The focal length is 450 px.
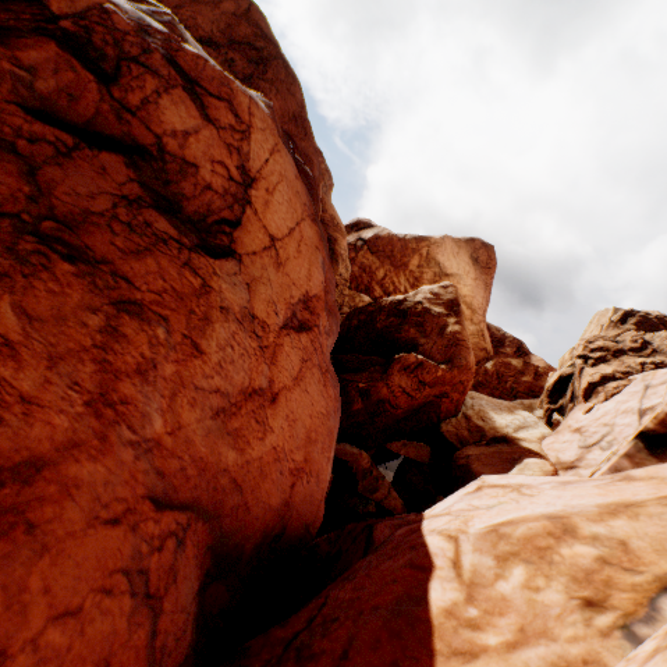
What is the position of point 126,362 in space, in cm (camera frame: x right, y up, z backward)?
(-310, -46, -706)

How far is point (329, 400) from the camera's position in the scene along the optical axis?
1438cm

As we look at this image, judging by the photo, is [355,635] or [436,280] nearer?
[355,635]

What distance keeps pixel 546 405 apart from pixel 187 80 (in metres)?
31.8

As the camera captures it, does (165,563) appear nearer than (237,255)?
Yes

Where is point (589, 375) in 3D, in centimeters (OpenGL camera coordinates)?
(1732, -282, -2846)

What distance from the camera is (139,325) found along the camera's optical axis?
7589 mm

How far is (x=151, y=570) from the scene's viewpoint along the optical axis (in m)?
6.24

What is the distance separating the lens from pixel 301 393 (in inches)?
476

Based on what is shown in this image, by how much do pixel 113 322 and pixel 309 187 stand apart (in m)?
13.2

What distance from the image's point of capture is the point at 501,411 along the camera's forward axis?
3359cm

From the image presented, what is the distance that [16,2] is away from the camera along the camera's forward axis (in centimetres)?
994

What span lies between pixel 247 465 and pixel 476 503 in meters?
4.88

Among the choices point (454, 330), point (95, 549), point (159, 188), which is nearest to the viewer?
point (95, 549)

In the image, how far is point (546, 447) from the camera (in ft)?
88.6

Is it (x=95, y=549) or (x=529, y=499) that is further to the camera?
(x=529, y=499)

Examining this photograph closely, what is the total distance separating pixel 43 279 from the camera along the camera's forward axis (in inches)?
255

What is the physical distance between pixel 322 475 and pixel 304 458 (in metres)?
1.58

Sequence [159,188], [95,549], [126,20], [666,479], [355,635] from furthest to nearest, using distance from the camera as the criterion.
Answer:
[126,20] → [159,188] → [666,479] → [355,635] → [95,549]

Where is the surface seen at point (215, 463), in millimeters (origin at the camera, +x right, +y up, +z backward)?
(-2200, -2464, -8594)

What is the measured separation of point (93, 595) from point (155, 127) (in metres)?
9.59

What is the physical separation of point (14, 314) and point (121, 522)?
9.48 ft

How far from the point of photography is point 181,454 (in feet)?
24.8
